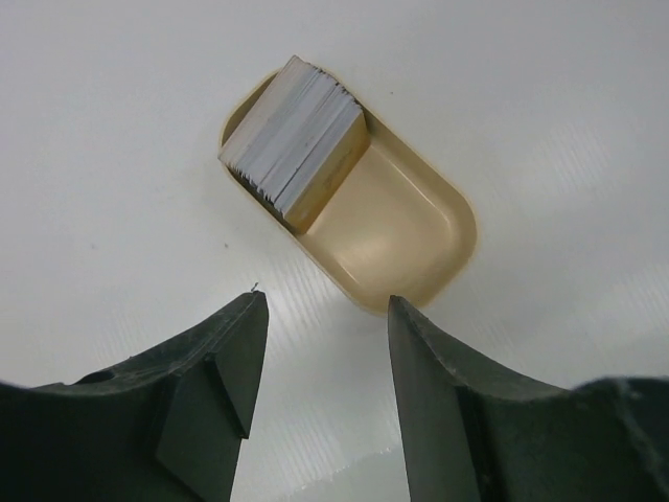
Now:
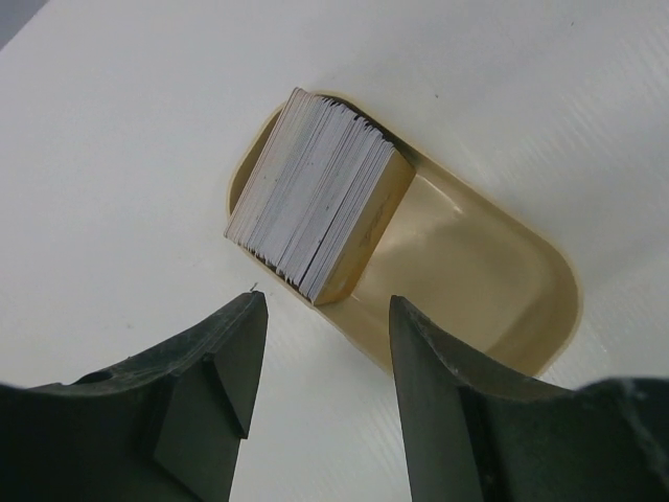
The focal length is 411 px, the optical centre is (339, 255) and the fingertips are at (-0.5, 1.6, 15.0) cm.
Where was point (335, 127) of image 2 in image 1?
[320, 87]
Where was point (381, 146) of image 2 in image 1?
[351, 107]
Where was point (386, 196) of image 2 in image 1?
[348, 150]
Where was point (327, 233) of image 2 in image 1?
[302, 164]
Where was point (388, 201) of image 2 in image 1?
[349, 155]
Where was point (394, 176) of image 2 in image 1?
[357, 135]
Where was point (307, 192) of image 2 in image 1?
[292, 132]
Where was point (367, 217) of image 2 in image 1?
[333, 160]
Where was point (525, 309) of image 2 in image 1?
[439, 255]
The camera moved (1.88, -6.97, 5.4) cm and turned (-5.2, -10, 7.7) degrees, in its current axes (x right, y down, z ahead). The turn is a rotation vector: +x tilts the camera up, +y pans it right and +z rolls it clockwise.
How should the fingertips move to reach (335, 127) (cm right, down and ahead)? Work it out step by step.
Same point in image 1: (320, 87)
Lens distortion: small
With the camera's turn undone = (320, 87) rotated by (5.2, 10, -7.7) degrees = (367, 41)
Parallax in y = 41 - 127 = -86 px
Pixels from centre = 41 - 255 = -214 px
Depth = (focal length * move down - pixels from centre * move ahead) / parallax = (411 * (-6.97) - (-214) * 5.4) / (-86) = (-2864.67 - (-1155.6)) / (-86) = -1709.07 / (-86) = 19.9 cm
Right of the camera = (x - centre x) * depth / focal length = (335 - 339) * 19.9 / 411 = -0.2 cm
Down from the camera = (y - centre y) * depth / focal length = (127 - 255) * 19.9 / 411 = -6.2 cm
Offset = (right, down, depth) - fingertips = (-0.2, -6.2, 19.9) - (-0.5, 1.6, 15.0) = (0.3, -7.8, 4.9) cm
Is that point where the fingertips would close? no
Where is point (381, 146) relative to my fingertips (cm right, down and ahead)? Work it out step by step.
Same point in image 1: (351, 107)
Lens distortion: small
With the camera's turn undone = (351, 107) rotated by (5.2, 10, -7.7) degrees = (402, 55)
Parallax in y = 55 - 146 = -91 px
Pixels from centre = 55 - 255 = -200 px
Depth = (focal length * move down - pixels from centre * move ahead) / parallax = (411 * (-6.97) - (-200) * 5.4) / (-91) = (-2864.67 - (-1080)) / (-91) = -1784.67 / (-91) = 19.6 cm
Right of the camera = (x - centre x) * depth / focal length = (381 - 339) * 19.6 / 411 = 2.0 cm
Down from the camera = (y - centre y) * depth / focal length = (146 - 255) * 19.6 / 411 = -5.2 cm
Offset = (right, down, depth) - fingertips = (2.0, -5.2, 19.6) - (-0.5, 1.6, 15.0) = (2.5, -6.8, 4.6) cm
Is that point where the fingertips would close? no
